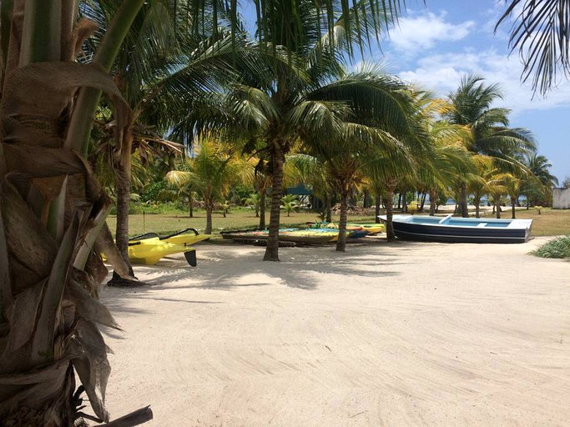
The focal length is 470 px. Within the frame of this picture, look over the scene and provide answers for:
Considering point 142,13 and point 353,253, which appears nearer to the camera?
point 142,13

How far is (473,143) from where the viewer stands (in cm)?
2886

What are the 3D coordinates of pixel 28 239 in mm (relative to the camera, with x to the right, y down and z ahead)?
(-861, 88, 1569)

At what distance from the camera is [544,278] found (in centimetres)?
850

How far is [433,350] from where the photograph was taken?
4418 mm

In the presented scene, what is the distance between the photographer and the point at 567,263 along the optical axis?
34.0ft

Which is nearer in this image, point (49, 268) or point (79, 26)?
point (49, 268)

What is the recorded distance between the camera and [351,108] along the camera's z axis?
12.0m

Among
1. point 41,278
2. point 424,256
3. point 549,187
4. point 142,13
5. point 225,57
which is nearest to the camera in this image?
point 41,278

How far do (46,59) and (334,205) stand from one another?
4191 centimetres

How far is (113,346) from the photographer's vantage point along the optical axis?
4391 mm

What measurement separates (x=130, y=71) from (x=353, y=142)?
6.35 m

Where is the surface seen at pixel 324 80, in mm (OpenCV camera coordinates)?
(1008, -3419, 12000)

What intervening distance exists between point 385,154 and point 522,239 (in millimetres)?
7382

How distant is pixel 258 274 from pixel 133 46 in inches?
191

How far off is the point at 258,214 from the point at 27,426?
3728 centimetres

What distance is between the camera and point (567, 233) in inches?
791

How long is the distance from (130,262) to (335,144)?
232 inches

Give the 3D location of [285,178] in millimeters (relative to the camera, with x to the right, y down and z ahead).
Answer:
(0, -1578, 21281)

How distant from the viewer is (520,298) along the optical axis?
6777 millimetres

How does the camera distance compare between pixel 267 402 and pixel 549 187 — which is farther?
pixel 549 187

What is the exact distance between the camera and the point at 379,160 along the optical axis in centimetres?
1466

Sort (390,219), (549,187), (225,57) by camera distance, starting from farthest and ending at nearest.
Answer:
(549,187)
(390,219)
(225,57)
